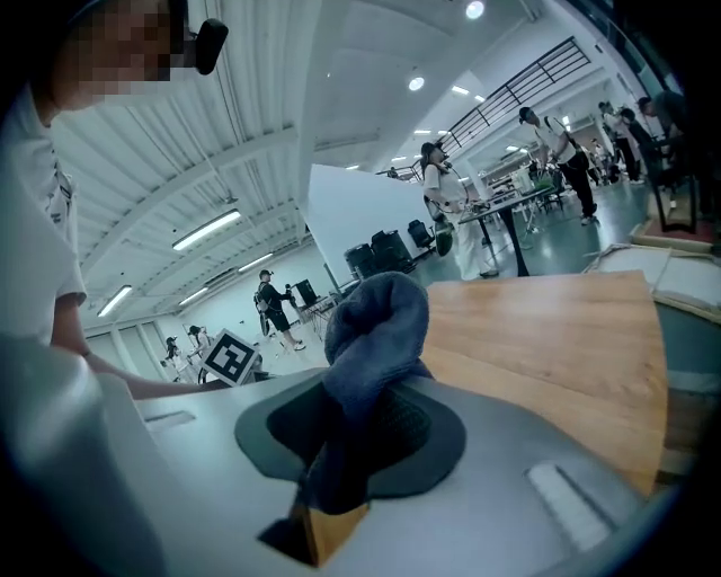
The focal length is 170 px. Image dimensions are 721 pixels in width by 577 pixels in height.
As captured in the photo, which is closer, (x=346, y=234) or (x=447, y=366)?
(x=447, y=366)

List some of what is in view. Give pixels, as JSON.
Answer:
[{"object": "cloth", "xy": [367, 339]}]

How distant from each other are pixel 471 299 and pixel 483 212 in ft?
2.620

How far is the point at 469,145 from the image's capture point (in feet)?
13.013

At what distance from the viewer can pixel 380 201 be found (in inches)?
170.63

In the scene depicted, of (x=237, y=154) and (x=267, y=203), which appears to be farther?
(x=267, y=203)

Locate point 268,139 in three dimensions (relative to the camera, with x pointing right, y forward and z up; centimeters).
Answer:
(-102.0, 146.7, 167.5)

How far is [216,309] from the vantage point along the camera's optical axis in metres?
4.262

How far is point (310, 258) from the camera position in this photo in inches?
207.82

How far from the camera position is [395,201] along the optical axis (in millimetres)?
4598

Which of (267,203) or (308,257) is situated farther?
(308,257)

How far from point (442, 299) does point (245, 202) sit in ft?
10.783

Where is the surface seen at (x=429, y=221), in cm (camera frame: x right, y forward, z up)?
(231.9, 506.9, 205.3)

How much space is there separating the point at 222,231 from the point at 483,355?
419.2 cm

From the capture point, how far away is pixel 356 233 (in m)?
3.805

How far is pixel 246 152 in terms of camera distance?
4.602 feet

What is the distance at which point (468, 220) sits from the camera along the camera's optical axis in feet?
3.562

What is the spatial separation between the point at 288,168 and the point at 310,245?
309.3 centimetres
